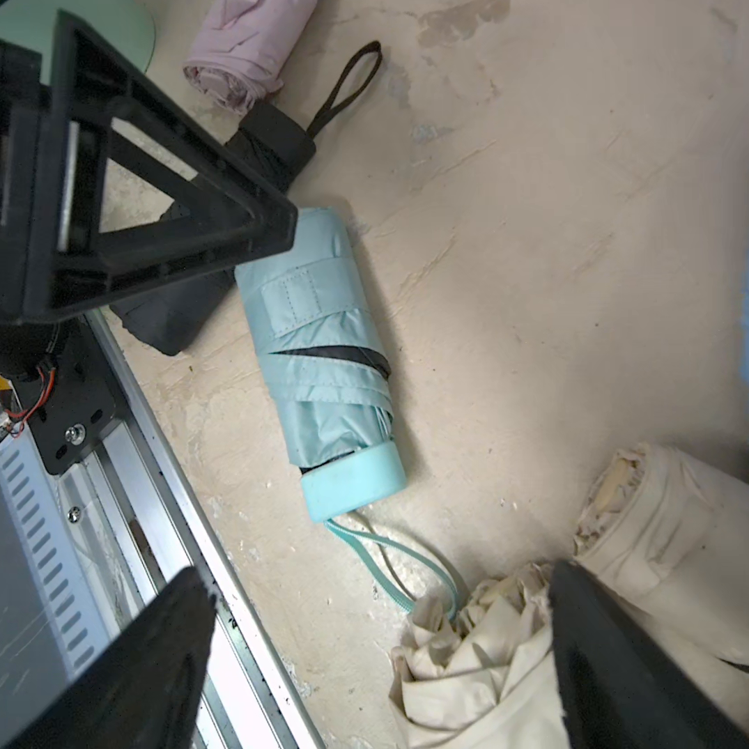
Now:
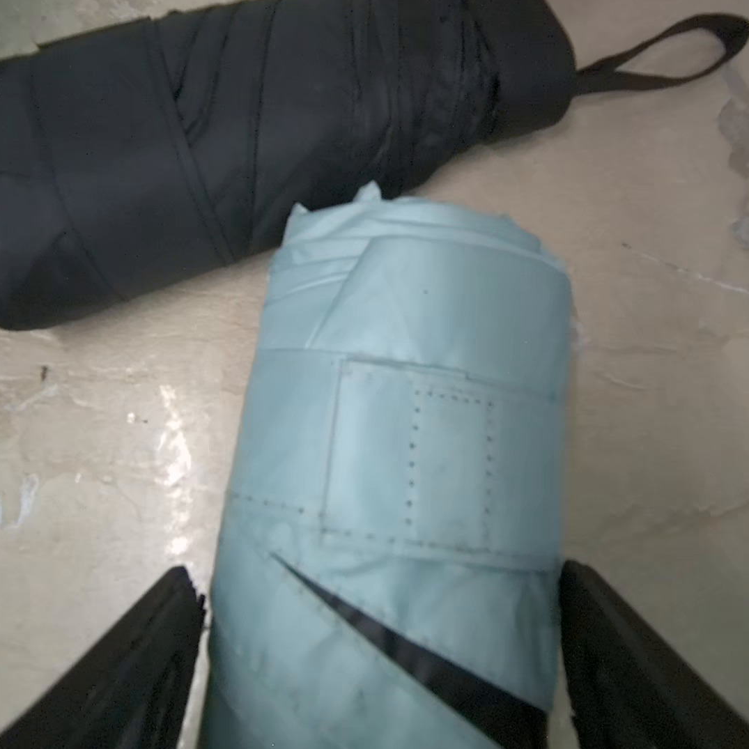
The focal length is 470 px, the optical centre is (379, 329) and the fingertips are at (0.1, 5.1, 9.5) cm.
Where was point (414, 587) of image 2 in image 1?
[307, 334]
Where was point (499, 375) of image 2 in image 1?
[308, 260]
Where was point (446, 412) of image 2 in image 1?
[294, 282]
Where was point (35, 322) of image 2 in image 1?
[178, 347]
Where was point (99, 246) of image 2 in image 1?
[182, 308]
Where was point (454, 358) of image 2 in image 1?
[291, 265]
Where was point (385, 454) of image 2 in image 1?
[283, 305]
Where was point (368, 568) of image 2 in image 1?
[293, 337]
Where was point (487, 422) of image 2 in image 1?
[307, 276]
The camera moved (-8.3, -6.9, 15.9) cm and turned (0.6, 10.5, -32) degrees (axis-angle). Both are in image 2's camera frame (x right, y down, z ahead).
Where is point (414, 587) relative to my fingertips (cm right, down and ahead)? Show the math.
Match in image 1: (307, 334)
Lens distortion: small
With the camera's turn undone = (307, 334) rotated by (-0.6, -10.5, 32) degrees = (227, 274)
Parallax in y = 274 - 587 = -313 px
Pixels from centre = 274 - 329 = -55 px
Depth = (focal length · move down - pixels from centre · move ahead) / parallax = (470 · (-6.9) - (-55) · 15.9) / (-313) = (-3243 - (-874.5)) / (-313) = -2368.5 / (-313) = 7.6 cm
Right of the camera ≈ 0.6 cm
Down from the camera ≈ 3.9 cm
From the fingertips = (right, down, depth) - fingertips = (0.6, 3.9, 7.6) - (0.1, 5.1, 9.5) = (0.5, -1.2, -1.9) cm
Between the fingers? no
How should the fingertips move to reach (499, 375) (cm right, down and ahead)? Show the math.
Match in image 1: (308, 260)
Lens distortion: small
With the camera's turn undone = (308, 260) rotated by (-0.6, -10.5, 32) degrees = (270, 210)
Parallax in x = 270 - 499 = -229 px
Pixels from centre = 270 - 379 = -109 px
Depth = (focal length · move right - pixels from centre · move ahead) / parallax = (470 · (-8.3) - (-109) · 15.9) / (-229) = (-3901 - (-1733.1)) / (-229) = -2167.9 / (-229) = 9.5 cm
Right of the camera = (x - centre x) · depth / focal length = (499 - 379) · 9.5 / 470 = 2.4 cm
Down from the camera = (y - centre y) · depth / focal length = (375 - 329) · 9.5 / 470 = 0.9 cm
From the fingertips = (right, down, depth) - fingertips = (2.4, 0.9, 9.5) - (0.1, 5.1, 9.5) = (2.3, -4.2, 0.0) cm
Between the fingers? no
